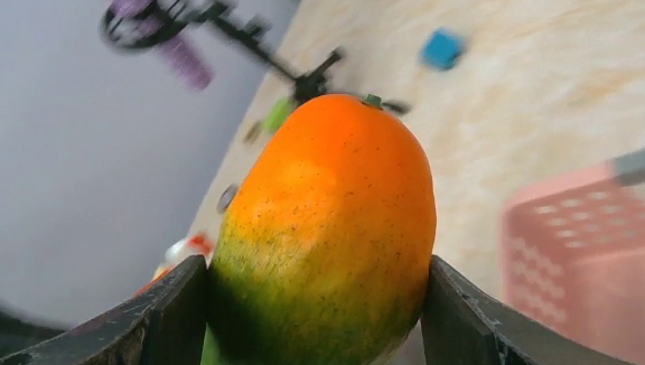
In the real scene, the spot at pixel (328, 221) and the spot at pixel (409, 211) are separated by 0.022 m, point to point.
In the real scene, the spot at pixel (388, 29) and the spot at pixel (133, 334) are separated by 0.594 m, point to point.
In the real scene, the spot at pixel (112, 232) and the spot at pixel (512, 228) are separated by 0.658 m, point to point.
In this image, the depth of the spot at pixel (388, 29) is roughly 0.623 m.
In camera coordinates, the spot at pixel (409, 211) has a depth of 0.120 m.
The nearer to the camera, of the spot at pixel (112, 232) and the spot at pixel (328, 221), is the spot at pixel (328, 221).
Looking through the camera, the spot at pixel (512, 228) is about 0.275 m away.
